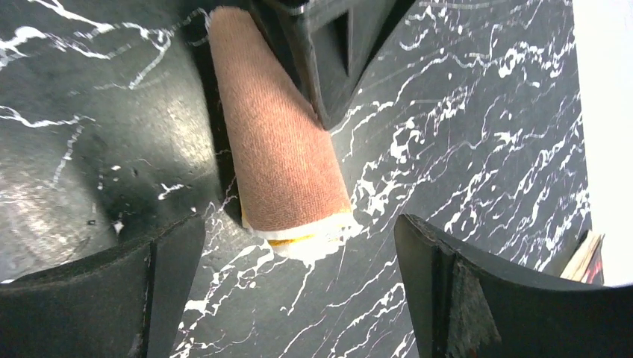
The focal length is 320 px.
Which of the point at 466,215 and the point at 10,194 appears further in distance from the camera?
the point at 466,215

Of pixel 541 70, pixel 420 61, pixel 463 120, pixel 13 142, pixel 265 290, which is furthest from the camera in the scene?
pixel 541 70

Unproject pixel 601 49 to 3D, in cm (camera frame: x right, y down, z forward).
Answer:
(41.1, -19.2, 46.3)

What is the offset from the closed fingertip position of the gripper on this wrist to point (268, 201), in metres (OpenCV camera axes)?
(-0.019, -0.006, 0.036)

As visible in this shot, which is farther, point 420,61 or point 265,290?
point 420,61

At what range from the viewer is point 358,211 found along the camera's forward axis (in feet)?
0.928

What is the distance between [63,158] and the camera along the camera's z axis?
0.170 m

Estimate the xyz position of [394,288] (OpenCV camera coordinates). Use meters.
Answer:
(0.077, 0.105, 0.320)

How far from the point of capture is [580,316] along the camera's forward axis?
51 millimetres

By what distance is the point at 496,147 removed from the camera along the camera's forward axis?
385 millimetres

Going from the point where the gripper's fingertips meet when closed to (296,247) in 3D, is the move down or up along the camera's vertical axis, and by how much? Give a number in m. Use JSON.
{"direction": "down", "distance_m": 0.021}

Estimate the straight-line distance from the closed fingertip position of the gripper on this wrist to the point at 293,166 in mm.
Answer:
44

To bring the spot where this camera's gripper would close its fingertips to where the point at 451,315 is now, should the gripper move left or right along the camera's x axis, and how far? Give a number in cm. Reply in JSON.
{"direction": "right", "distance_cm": 4.7}

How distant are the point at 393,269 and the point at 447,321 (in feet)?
0.751

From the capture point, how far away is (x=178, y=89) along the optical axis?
19.5 cm

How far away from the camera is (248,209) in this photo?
0.195 meters

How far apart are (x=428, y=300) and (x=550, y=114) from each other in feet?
1.530

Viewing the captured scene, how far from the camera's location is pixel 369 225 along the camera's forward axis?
0.291 metres

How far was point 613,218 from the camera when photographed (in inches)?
21.86

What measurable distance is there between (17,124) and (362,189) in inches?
8.94

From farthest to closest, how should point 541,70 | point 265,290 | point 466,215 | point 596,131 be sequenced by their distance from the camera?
1. point 596,131
2. point 541,70
3. point 466,215
4. point 265,290

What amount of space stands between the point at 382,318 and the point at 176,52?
0.286 metres

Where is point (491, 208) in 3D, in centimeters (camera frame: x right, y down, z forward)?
(21.5, 3.2, 39.5)

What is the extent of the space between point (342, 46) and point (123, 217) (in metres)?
0.155

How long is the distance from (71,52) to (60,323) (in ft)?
0.526

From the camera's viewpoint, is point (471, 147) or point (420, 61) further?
point (471, 147)

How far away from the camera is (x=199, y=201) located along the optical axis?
21.0 centimetres
